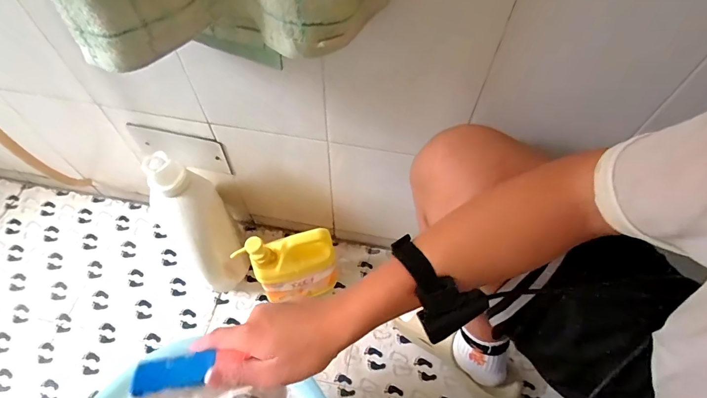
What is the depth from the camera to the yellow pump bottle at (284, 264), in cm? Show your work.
Edge pixels: (230, 257), (333, 243)
Actual size across the line of sight ≈ 20.1 cm
Size in the image = √((333 − 230)² + (257 − 243)²) = 104 px
Focal length ≈ 380 px
Depth = focal length × actual size / size in the image = 380 × 20.1 / 104 = 73.4 cm
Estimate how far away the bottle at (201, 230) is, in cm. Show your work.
Edge pixels: (156, 151), (233, 288)
Actual size across the line of sight ≈ 28.6 cm
Size in the image = √((233 − 156)² + (288 − 151)²) = 157 px
Depth = focal length × actual size / size in the image = 380 × 28.6 / 157 = 69.2 cm
